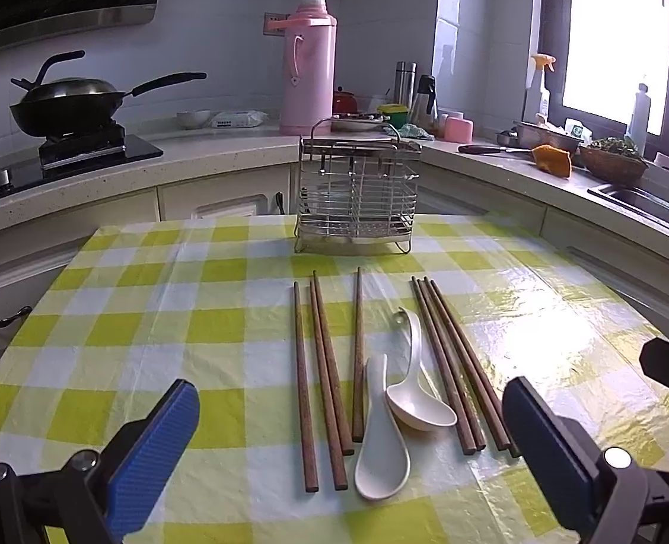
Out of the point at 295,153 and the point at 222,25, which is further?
the point at 222,25

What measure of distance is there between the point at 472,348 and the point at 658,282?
1.589 feet

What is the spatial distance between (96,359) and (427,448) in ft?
0.975

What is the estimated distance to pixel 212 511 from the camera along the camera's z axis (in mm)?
180

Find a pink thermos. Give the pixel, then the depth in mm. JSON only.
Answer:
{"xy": [306, 68], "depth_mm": 767}

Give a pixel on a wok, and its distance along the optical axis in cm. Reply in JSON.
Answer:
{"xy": [73, 105], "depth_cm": 56.1}

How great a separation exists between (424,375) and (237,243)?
33.3cm

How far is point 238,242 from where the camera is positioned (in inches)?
20.30

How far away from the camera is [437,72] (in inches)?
39.52

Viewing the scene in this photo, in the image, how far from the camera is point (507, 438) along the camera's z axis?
0.229m

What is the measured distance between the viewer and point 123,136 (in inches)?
26.97

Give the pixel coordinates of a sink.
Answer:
(666, 210)

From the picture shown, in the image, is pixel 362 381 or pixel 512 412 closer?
pixel 512 412

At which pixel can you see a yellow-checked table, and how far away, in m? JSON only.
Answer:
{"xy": [115, 339], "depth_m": 0.311}

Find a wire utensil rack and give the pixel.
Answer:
[357, 200]

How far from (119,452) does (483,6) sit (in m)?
1.502

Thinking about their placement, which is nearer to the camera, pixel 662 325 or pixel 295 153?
pixel 662 325

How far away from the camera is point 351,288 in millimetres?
421

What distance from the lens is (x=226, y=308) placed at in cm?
37.3

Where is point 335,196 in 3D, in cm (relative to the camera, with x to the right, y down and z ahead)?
(0.1, -9.6, 46.0)

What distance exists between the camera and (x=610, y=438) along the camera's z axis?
0.222 meters

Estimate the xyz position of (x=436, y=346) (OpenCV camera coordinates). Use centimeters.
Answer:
(9.5, 6.9, 32.8)
